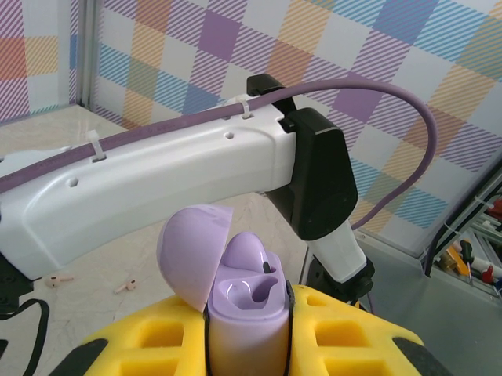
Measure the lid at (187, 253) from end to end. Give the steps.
Physical span: about 2.2 cm
Edge pixels: (175, 292), (204, 204)
Span in pixels = sqrt((204 - 175)^2 + (292 - 204)^2) = 93 px
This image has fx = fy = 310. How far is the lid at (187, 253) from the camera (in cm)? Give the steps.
Distance from the camera = focal length * physical span / span in pixels = 310 * 2.2 / 93 = 7.3 cm
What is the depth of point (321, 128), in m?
0.190
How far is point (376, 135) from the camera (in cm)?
70.7
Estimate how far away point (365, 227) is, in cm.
82.0
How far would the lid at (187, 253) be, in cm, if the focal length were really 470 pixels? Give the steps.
Distance from the camera = focal length * physical span / span in pixels = 470 * 2.2 / 93 = 11.1 cm
